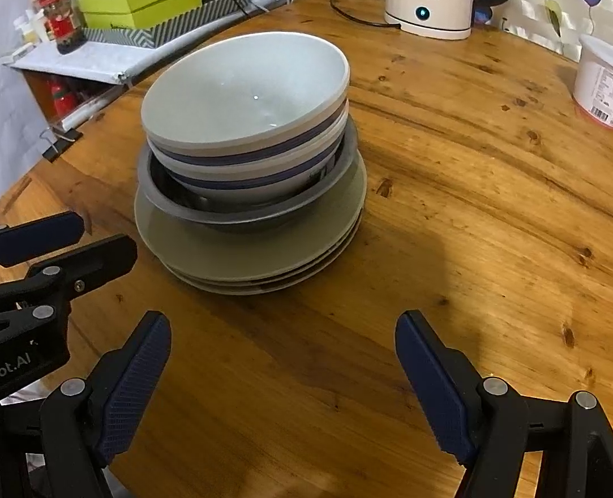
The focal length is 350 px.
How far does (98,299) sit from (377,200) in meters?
0.206

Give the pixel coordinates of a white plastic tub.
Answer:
(610,81)

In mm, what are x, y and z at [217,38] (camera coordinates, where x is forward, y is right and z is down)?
(430, -128, -308)

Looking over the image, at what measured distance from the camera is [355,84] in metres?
0.331

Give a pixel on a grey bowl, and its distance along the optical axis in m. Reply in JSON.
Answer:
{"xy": [225, 214], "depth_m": 0.157}

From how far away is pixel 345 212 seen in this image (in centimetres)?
19.2

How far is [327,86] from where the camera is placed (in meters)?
0.165

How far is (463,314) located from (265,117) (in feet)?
0.533

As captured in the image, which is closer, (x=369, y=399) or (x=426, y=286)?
(x=369, y=399)

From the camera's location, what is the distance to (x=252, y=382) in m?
0.174

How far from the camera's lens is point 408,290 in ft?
0.661

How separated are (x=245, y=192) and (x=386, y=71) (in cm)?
28.9

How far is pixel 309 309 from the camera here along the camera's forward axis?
198mm

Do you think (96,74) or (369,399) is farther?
(96,74)

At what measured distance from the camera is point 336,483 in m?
0.142

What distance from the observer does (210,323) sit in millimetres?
194

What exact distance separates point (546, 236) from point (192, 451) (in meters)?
0.270

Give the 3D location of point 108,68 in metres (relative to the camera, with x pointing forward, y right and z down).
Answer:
(0.418, -0.302, -0.274)

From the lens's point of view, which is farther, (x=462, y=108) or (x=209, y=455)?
(x=462, y=108)
